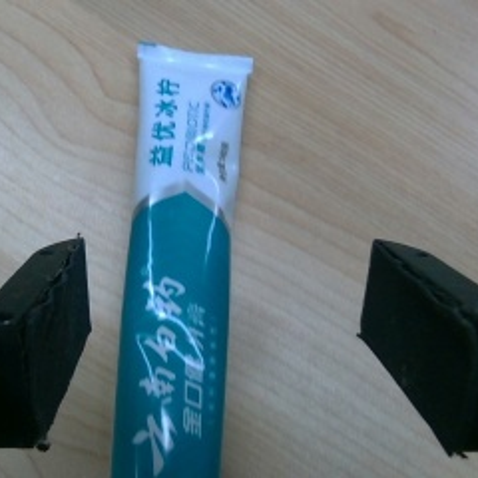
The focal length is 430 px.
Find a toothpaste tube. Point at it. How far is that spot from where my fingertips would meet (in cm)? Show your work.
Where the fingertips would meet: at (222, 272), depth ≈ 11.2 cm
Toothpaste tube: at (172, 341), depth ≈ 12.7 cm
Forward = object depth - fingertip depth = 12.7 - 11.2 = 1.5 cm
Right of the fingertips ≈ -1.3 cm
Down from the fingertips ≈ 2.2 cm
Distance = sqrt(forward^2 + right^2 + down^2) = sqrt(1.5^2 + (-1.3)^2 + 2.2^2) = 3.0 cm
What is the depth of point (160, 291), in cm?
13.1
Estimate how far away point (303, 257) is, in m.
0.16
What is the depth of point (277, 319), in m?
0.15
